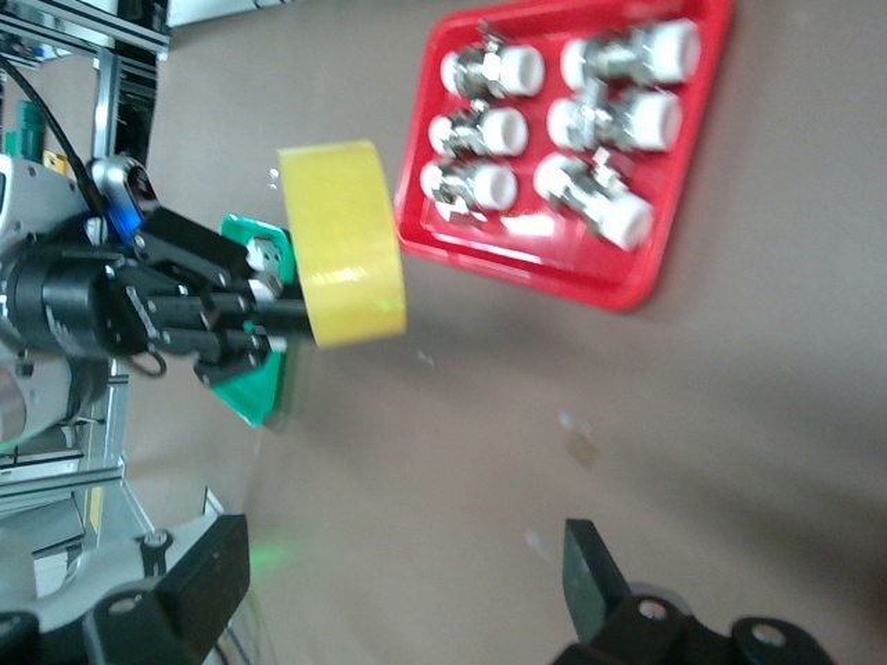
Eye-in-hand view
> sideways move needed to align with the plain red tray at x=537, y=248, in cm?
10.2 to the right
> how far do the fingers have to go forward to get to the plain red tray
Report lengths in cm. Just the number.
37.3
